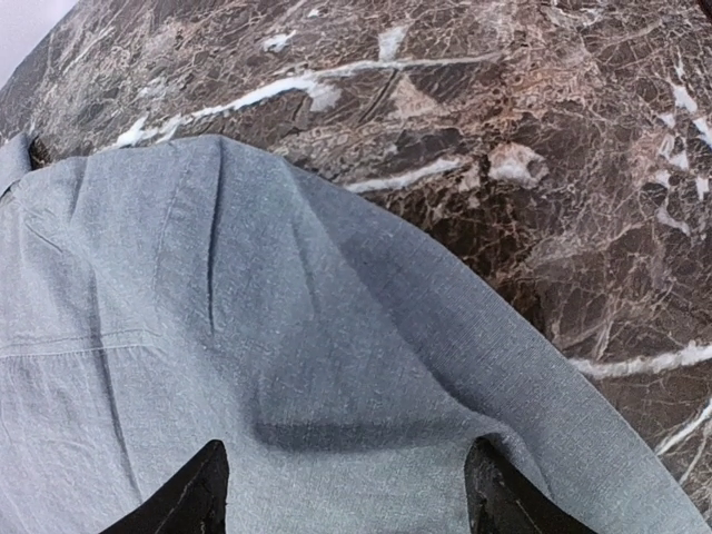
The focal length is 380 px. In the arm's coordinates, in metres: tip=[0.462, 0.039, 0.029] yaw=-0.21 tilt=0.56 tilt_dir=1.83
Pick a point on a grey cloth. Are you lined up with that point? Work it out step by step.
Grey cloth: at (223, 335)
Going straight down, the gripper lands at: (357, 445)
Offset right in the picture ≈ -0.046 m
Offset up in the picture ≈ 0.031 m
Picture right, in the arm's axes = (cos(yaw), sin(yaw)) = (cos(-0.21), sin(-0.21)) = (0.978, -0.208)
Picture up, in the arm's axes = (-sin(yaw), cos(yaw)) = (0.208, 0.978)
Move = offset right × picture right + offset up × picture up = -0.046 × (0.978, -0.208) + 0.031 × (0.208, 0.978) = (-0.039, 0.040) m
Target = tip + move = (0.462, 0.039) + (-0.039, 0.040) = (0.423, 0.079) m
Length of the move = √((-0.039)² + 0.040²) = 0.056 m
Lined up (within 0.02 m)? 0.056 ≥ 0.02, so no
